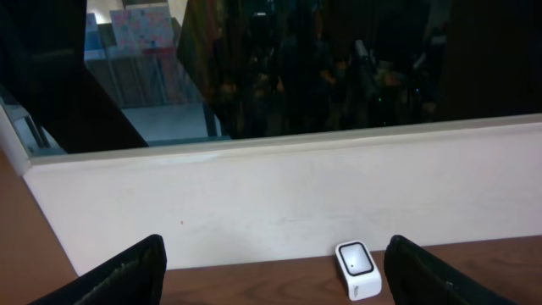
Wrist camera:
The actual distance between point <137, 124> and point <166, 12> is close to 0.268 m.
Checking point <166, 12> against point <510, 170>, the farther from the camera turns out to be point <510, 170>.
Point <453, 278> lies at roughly 0.063 m from the camera.
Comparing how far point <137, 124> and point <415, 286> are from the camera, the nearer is point <415, 286>.
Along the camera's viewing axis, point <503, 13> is 0.609 m out.
